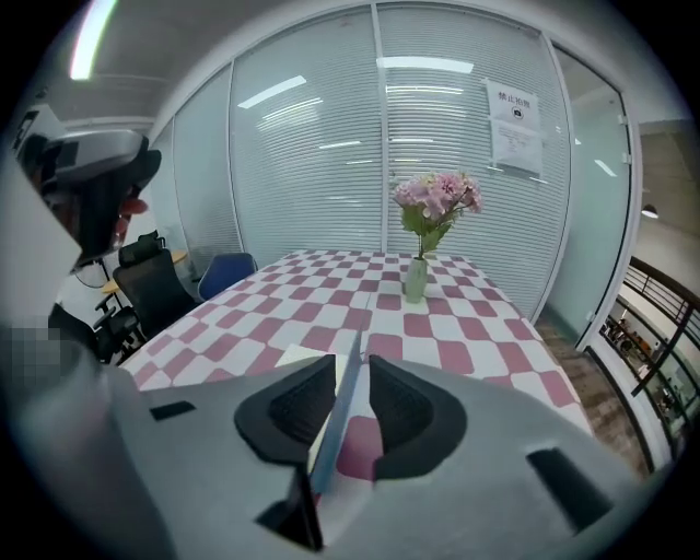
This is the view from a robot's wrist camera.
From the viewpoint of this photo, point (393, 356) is 28.6 cm away.
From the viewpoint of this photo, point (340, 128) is 68.7 cm away.
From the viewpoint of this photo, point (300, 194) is 89.3 cm away.
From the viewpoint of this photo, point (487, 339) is 28.8 cm away.
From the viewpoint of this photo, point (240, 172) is 92.5 cm away.
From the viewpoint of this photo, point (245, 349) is 30.2 cm away.
